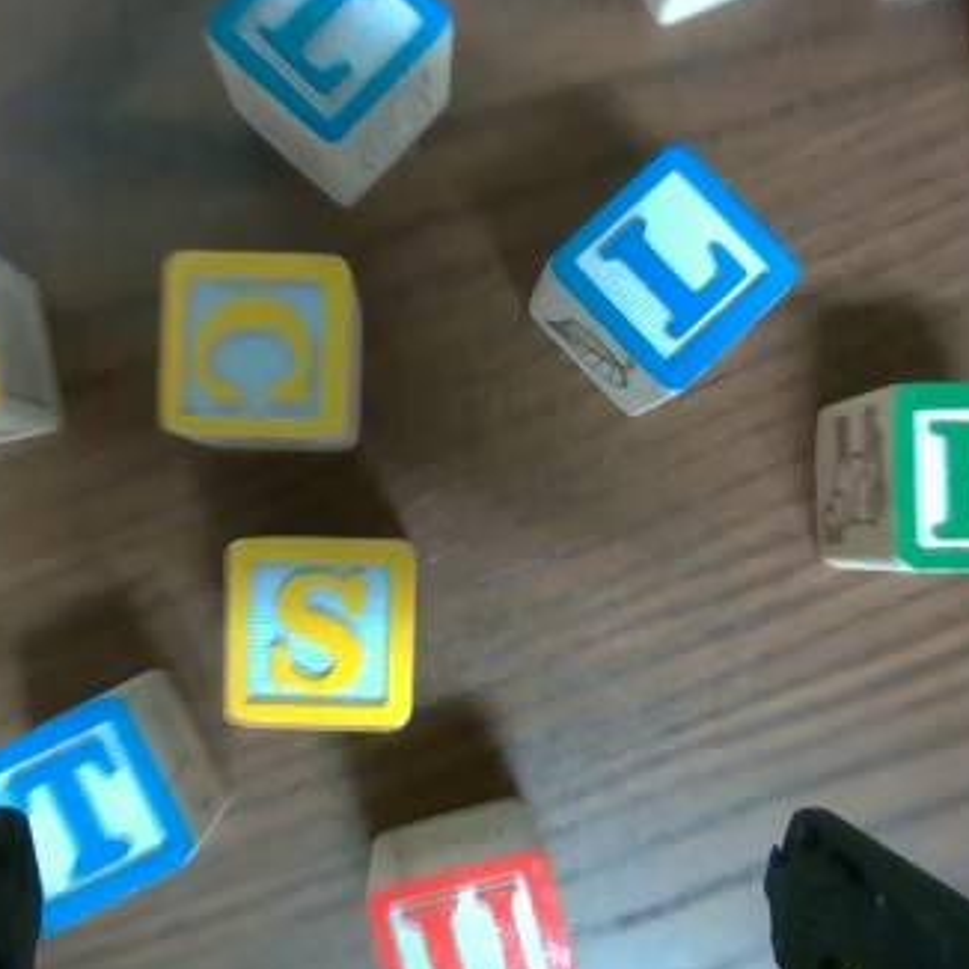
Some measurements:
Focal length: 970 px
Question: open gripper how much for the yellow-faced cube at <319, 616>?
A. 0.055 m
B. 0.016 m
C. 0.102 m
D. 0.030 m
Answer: D. 0.030 m

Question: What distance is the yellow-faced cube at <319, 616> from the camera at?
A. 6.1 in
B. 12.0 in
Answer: A. 6.1 in

